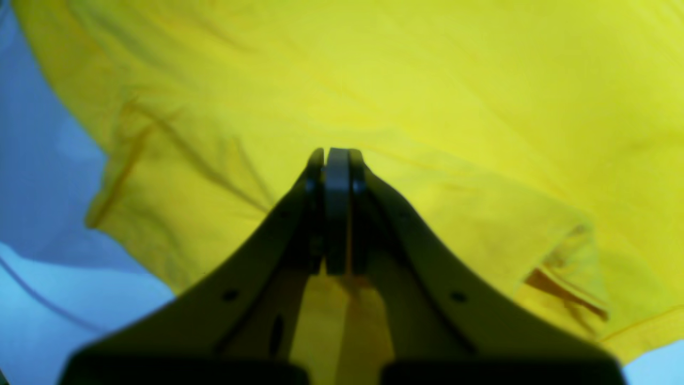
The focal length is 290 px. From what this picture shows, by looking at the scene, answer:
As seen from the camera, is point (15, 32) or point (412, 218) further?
point (15, 32)

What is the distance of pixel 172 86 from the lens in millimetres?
181

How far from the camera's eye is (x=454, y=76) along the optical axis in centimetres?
15.9

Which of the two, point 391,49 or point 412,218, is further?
point 391,49

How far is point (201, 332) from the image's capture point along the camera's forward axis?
0.05 m

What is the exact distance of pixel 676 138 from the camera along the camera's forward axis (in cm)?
13.9

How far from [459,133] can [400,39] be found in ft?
0.21

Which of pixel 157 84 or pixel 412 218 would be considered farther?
pixel 157 84

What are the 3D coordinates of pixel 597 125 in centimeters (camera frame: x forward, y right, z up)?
(14.5, 12.7, 3.3)

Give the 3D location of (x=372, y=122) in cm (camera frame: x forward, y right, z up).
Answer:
(16.3, 1.6, 3.9)

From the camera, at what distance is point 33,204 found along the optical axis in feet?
0.62

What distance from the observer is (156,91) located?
18.1 cm

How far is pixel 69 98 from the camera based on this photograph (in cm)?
19.0

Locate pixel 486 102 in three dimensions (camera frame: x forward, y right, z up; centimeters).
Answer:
(15.5, 7.6, 4.8)

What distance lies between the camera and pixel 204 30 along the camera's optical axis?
0.18 m

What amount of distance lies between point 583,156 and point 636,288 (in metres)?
0.07

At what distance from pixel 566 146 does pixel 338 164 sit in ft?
0.41

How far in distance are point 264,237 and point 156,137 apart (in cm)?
14.5

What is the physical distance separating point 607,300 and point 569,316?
19mm

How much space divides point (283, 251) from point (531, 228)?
0.425 feet

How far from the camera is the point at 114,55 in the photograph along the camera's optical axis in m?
0.19
